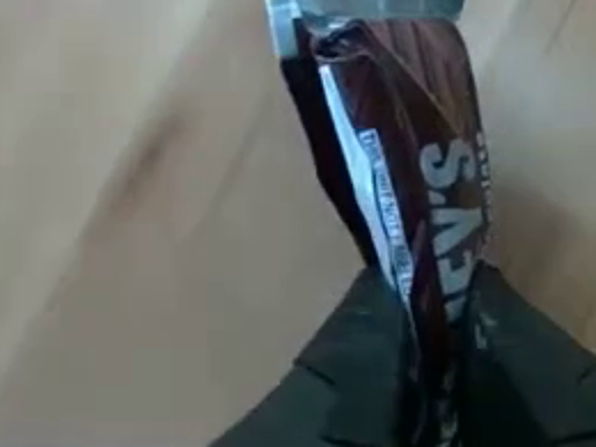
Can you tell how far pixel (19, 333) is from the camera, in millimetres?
The depth is 120 mm.
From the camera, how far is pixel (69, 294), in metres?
It's roughly 0.120 m from the lens.
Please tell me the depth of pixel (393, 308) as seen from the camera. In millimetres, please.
Depth: 89 mm.
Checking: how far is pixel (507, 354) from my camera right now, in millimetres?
Somewhere near 75 mm.
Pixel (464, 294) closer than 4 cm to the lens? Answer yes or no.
no
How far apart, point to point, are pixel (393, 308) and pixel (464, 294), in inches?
0.4 in
